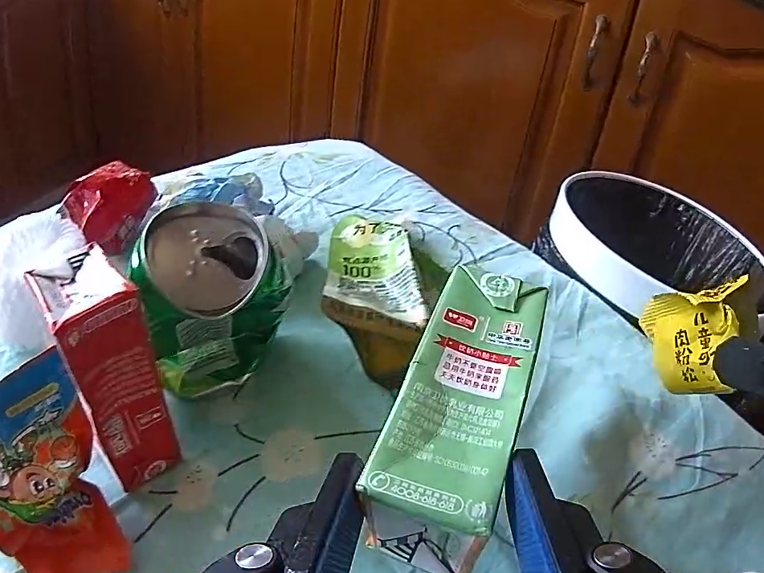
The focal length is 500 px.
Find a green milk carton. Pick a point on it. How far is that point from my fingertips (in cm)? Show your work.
Where the fingertips would meet: pixel (429, 467), depth: about 13.1 cm
Green milk carton: pixel (430, 486), depth: about 10.6 cm
Forward = object depth - fingertip depth = 10.6 - 13.1 = -2.5 cm
Right of the fingertips: about 0.0 cm
Down from the fingertips: about -0.2 cm
Distance = sqrt(forward^2 + right^2 + down^2) = sqrt((-2.5)^2 + 0.0^2 + (-0.2)^2) = 2.5 cm
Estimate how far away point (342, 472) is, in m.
0.107
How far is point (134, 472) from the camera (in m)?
0.160
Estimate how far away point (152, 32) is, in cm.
85.4
